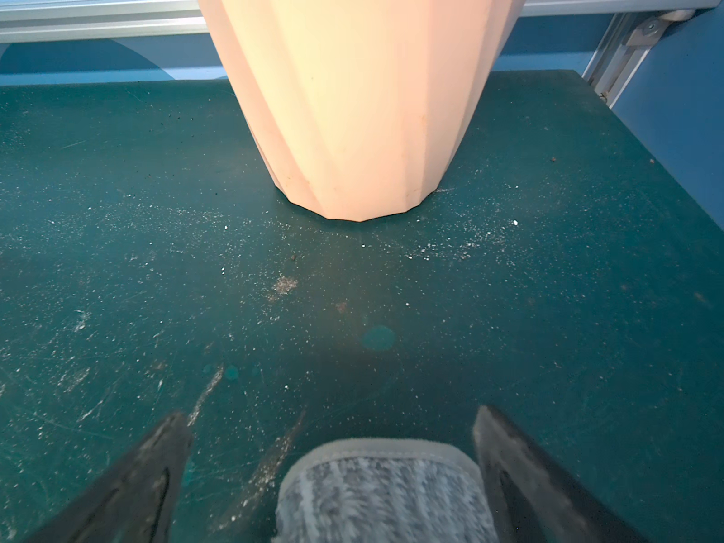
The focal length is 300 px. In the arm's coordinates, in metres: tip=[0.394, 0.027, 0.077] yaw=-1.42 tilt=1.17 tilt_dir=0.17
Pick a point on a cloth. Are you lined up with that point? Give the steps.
Cloth: at (379, 494)
Going straight down, the gripper lands at: (338, 454)
Gap right in the image ≈ 0.015 m
Gap up in the image ≈ -0.012 m
Image right, in the arm's axes = (cos(yaw), sin(yaw)) = (cos(-1.42), sin(-1.42)) = (0.150, -0.989)
Image up, in the arm's axes = (-sin(yaw), cos(yaw)) = (0.989, 0.150)
Move = gap right · image right + gap up · image up = 0.015 · (0.150, -0.989) + (-0.012) · (0.989, 0.150) = (-0.010, -0.017) m
Target = tip + move = (0.394, 0.027) + (-0.010, -0.017) = (0.384, 0.010) m
Distance to move = √((-0.010)² + (-0.017)²) = 0.01972 m
Lined up (within 0.02 m)? 0.01972 < 0.02, so yes
